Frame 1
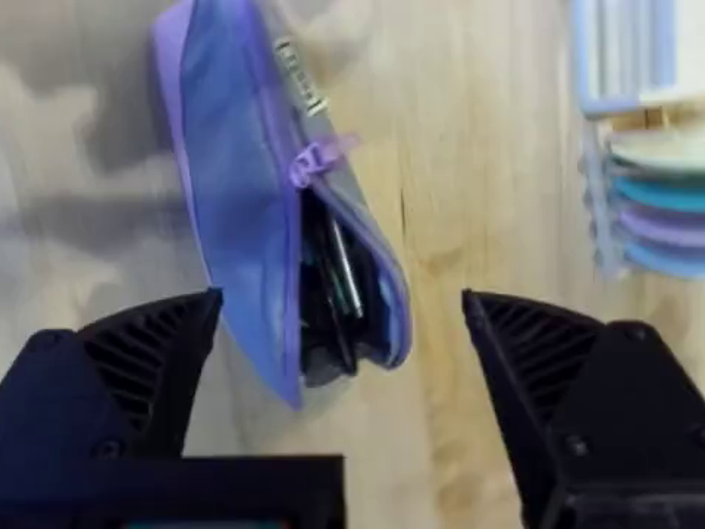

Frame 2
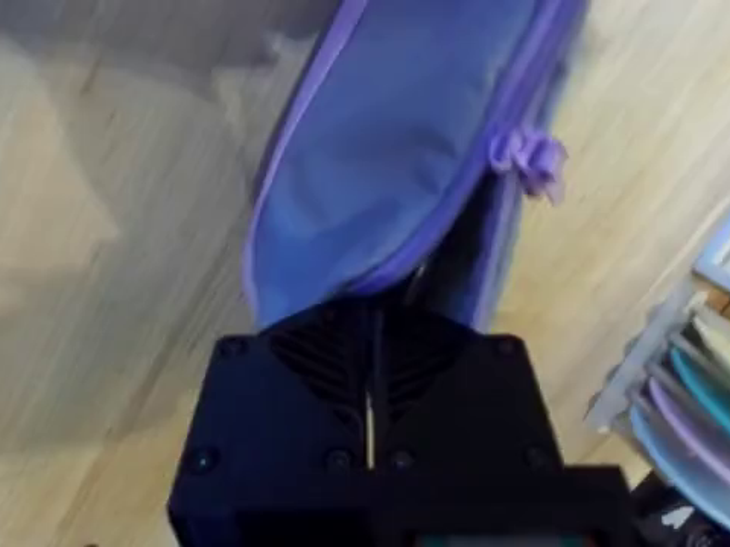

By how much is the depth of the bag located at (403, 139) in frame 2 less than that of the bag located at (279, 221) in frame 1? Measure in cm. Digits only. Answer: 4
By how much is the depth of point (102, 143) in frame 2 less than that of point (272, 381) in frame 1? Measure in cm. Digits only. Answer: 7
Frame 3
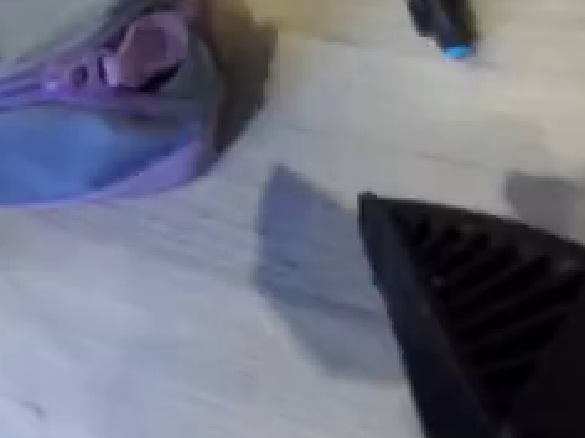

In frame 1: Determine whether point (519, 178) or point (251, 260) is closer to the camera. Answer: point (251, 260)
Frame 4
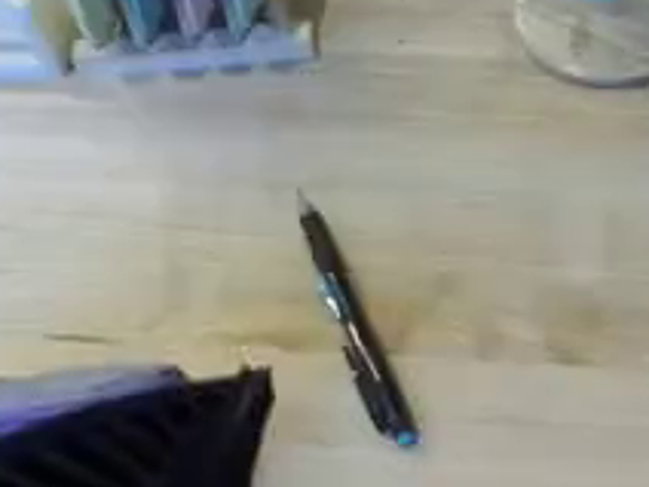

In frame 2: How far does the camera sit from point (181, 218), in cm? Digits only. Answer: 25
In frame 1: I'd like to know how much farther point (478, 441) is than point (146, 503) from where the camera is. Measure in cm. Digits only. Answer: 33
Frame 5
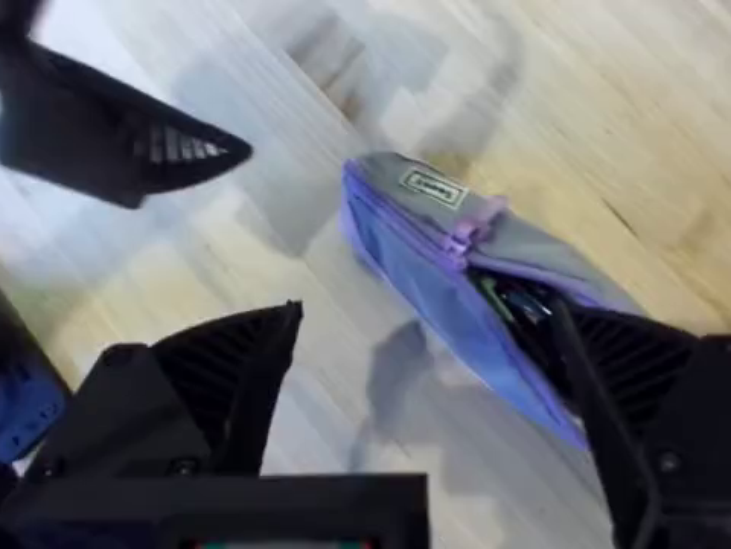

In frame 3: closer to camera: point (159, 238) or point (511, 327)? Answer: point (511, 327)
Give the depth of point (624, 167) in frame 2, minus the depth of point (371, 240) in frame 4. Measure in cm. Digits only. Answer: -22
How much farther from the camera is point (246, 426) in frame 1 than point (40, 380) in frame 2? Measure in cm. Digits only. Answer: 9
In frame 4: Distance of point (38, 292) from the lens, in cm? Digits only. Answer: 56
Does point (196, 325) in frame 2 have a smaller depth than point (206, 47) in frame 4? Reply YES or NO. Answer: YES
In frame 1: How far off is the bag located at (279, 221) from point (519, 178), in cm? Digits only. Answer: 23
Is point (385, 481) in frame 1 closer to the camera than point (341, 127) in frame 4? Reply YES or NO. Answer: YES
